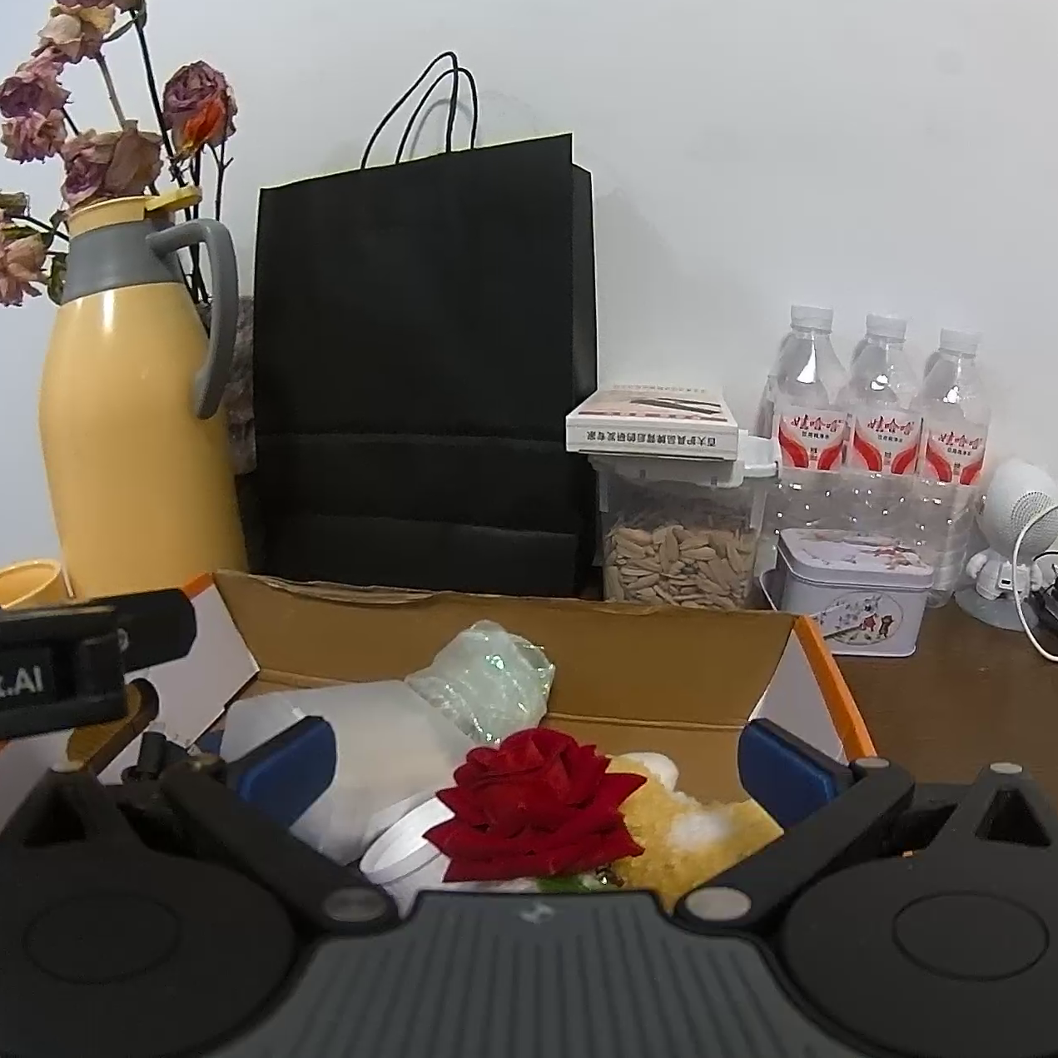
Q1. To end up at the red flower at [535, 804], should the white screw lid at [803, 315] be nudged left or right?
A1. Left

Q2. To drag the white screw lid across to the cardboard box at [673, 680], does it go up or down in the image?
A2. Down

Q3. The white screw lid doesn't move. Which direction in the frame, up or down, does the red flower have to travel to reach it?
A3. Up

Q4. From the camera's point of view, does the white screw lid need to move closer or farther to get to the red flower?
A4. Closer

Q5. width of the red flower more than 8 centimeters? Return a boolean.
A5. False

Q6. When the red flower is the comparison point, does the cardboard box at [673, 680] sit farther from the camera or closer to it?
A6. Farther

